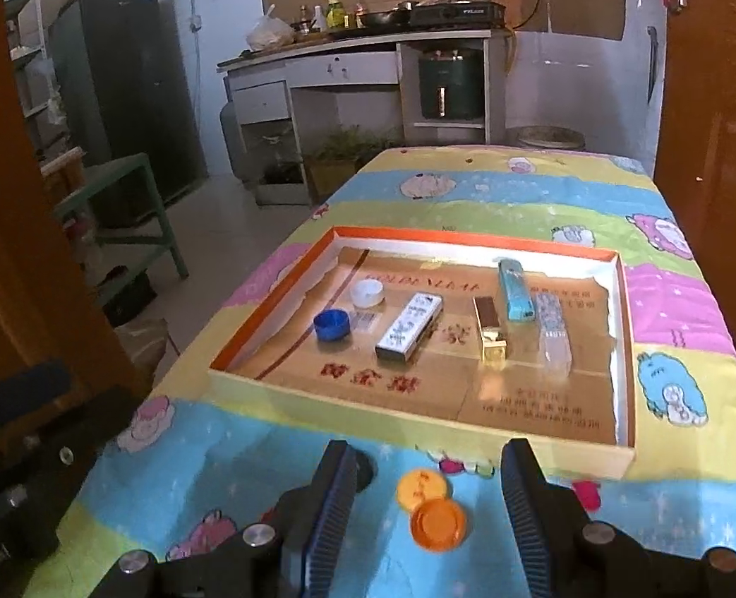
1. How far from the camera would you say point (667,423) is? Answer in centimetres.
About 23.8 cm.
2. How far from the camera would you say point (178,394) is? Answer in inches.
About 13.7 in.
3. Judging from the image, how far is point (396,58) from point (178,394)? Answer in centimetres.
About 150.3 cm.
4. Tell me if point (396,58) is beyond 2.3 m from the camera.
No.
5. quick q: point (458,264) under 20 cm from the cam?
No.
